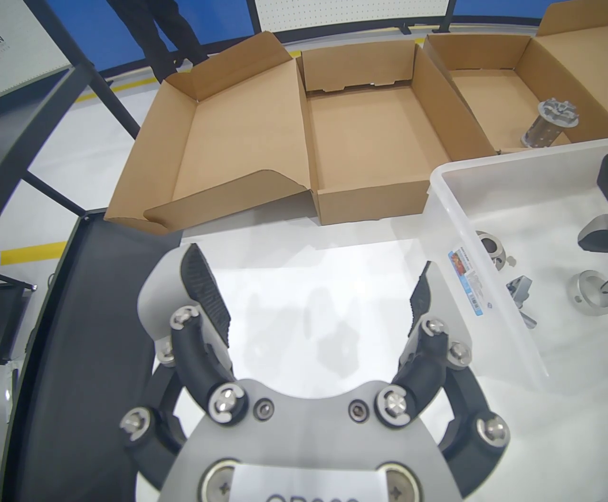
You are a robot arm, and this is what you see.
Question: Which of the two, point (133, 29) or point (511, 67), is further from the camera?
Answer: point (133, 29)

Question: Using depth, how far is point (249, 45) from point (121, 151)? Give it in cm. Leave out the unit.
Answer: 141.0

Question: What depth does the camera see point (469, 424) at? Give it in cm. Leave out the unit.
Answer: 6.5

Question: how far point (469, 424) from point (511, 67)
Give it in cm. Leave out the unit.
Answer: 66.7

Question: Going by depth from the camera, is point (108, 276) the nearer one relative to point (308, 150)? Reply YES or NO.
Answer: NO

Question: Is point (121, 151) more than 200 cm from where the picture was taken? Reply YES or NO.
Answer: NO

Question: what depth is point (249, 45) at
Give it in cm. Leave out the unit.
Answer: 35.7

